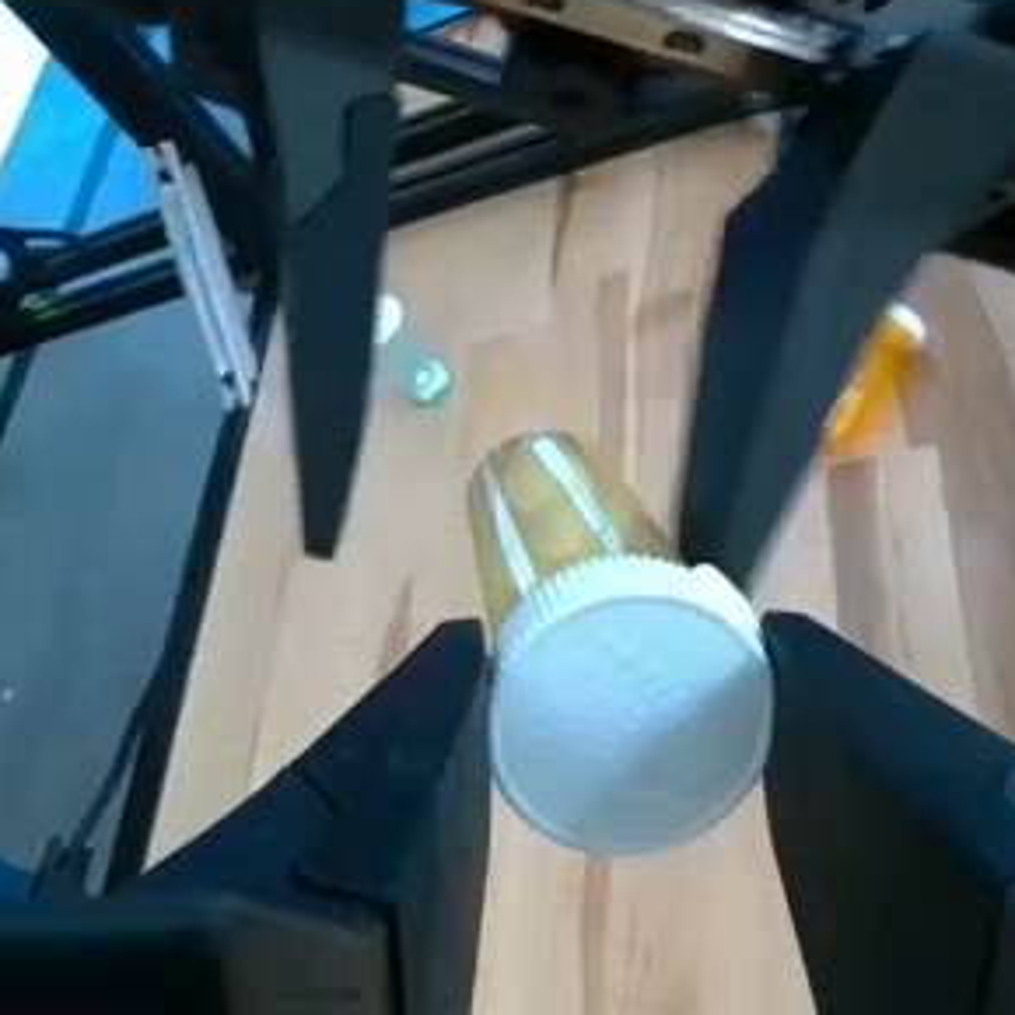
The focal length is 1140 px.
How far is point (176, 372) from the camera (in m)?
2.105
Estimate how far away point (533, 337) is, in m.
0.570
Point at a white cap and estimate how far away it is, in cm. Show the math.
Position in the image: (628, 656)
Edge pixels: (631, 558), (631, 852)
Size in pixels = 852 - 558 = 294 px
Real size ~ 2.8 cm
Depth = focal length * real size / size in pixels = 1140 * 2.8 / 294 = 10.9 cm
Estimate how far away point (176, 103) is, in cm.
60.6
